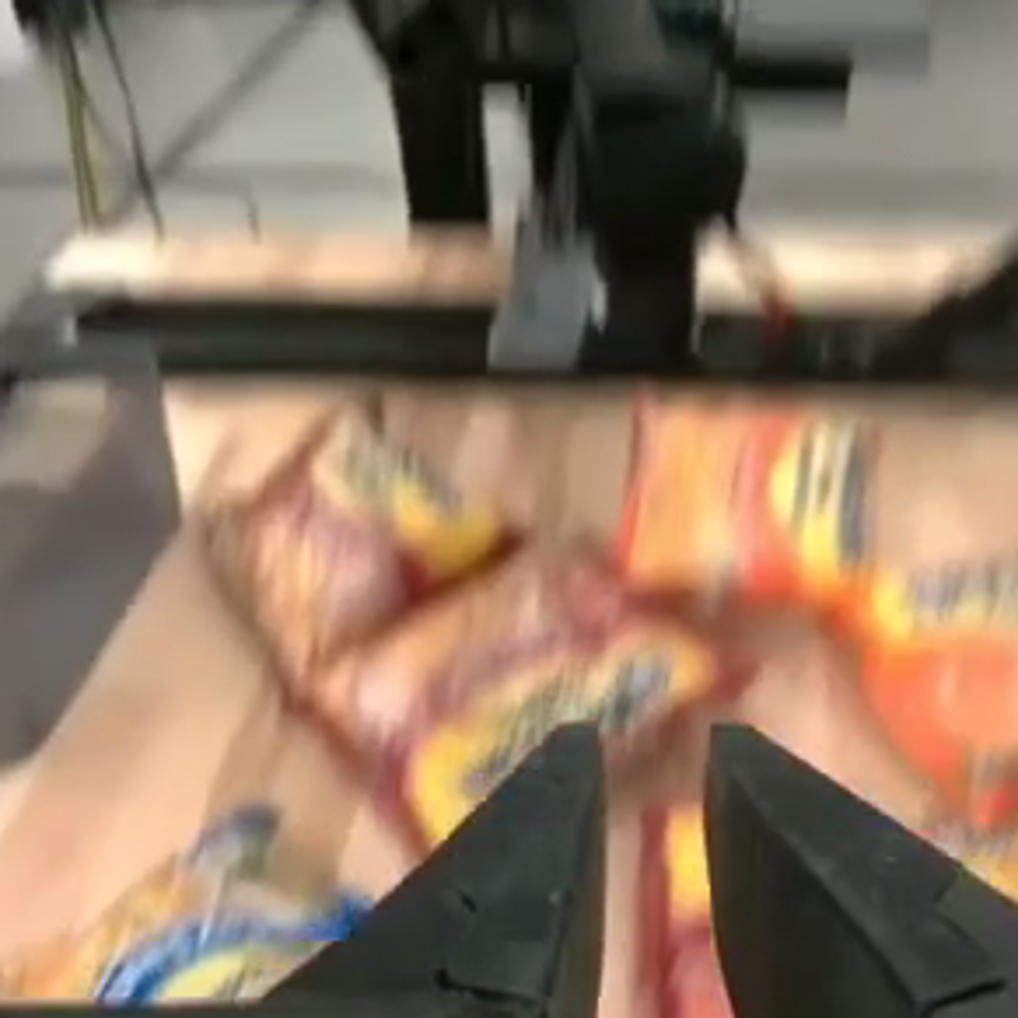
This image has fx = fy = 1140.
Is it correct to say that the blue Maruchan noodle packet at (229, 914) sits farther from the camera than the red-and-yellow Maruchan packet at (746, 474)? Return JSON. -> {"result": "no"}
In a depth visualization where nearer surfaces are drawn brighter, which would appear brighter, the blue Maruchan noodle packet at (229, 914) or the red-and-yellow Maruchan packet at (746, 474)? Return JSON. -> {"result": "the blue Maruchan noodle packet"}
Should the camera pan left to bring the red-and-yellow Maruchan packet at (746, 474) to the centre of the shot? Return JSON. -> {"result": "no"}
If the blue Maruchan noodle packet at (229, 914) and the red-and-yellow Maruchan packet at (746, 474) traded places in a tray, with the red-and-yellow Maruchan packet at (746, 474) moving to where the blue Maruchan noodle packet at (229, 914) is, which way in the image would the red-and-yellow Maruchan packet at (746, 474) move, right or left? Return JSON. -> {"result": "left"}
